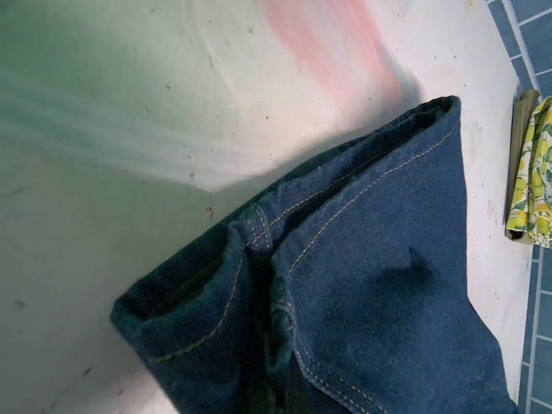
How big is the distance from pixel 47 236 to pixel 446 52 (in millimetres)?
320

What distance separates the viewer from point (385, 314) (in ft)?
0.42

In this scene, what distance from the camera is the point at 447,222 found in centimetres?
18.0

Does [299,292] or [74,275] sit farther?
[299,292]

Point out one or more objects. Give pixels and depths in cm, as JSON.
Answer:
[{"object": "denim skirt", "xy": [366, 268], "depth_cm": 13.0}]

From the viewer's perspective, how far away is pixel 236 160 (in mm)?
107

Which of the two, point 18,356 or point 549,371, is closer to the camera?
point 18,356

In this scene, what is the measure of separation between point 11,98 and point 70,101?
0.01 metres

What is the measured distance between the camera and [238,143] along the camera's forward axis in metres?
0.11

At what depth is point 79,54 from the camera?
0.256 ft

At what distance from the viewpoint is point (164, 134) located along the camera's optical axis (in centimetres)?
9.1

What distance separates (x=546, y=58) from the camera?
0.36 metres

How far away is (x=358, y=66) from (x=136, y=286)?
0.17 metres

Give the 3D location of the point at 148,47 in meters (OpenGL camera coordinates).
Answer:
(-0.047, 0.055, -0.088)

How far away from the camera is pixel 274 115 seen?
4.65 inches

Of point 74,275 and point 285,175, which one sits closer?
point 74,275

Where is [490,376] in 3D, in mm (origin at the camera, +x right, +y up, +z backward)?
(200, -148, -205)

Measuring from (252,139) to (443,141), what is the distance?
140 millimetres
